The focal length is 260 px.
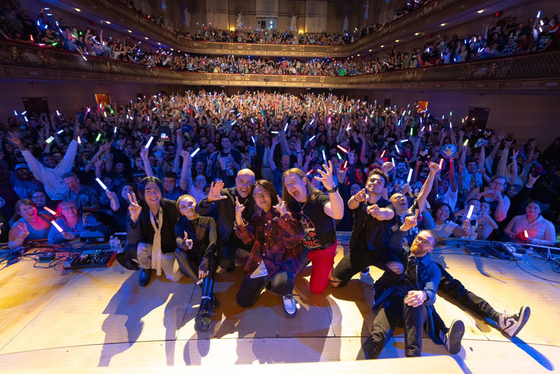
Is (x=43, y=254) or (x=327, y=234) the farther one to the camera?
(x=43, y=254)

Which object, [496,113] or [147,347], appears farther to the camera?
[496,113]

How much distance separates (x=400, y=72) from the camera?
13.0 meters

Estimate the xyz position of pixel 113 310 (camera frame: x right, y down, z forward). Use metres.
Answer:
(-1.64, 1.21, 2.57)

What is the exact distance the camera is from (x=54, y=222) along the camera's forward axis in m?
3.23

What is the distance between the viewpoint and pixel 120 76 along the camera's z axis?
480 inches

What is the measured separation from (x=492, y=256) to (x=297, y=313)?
9.35ft

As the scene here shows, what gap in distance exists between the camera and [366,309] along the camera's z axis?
2648 mm

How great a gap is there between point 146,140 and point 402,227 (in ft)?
17.9

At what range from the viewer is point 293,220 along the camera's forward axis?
8.18 ft

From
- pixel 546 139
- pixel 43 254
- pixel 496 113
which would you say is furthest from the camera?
pixel 496 113

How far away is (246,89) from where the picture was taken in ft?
83.7

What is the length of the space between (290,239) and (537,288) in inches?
116

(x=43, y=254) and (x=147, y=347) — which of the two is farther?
(x=43, y=254)

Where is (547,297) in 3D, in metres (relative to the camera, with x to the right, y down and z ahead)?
(2.92, 1.20, 2.86)

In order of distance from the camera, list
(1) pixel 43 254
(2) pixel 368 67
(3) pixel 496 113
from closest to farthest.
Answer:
(1) pixel 43 254 < (3) pixel 496 113 < (2) pixel 368 67

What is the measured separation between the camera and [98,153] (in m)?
4.15

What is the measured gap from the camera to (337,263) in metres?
3.29

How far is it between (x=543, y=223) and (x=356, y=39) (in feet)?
71.3

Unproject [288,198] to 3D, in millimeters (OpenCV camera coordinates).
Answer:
(80, 115, 2615)

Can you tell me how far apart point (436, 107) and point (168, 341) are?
51.1ft

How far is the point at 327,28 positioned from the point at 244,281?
29553 millimetres

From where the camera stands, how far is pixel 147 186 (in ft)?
8.57
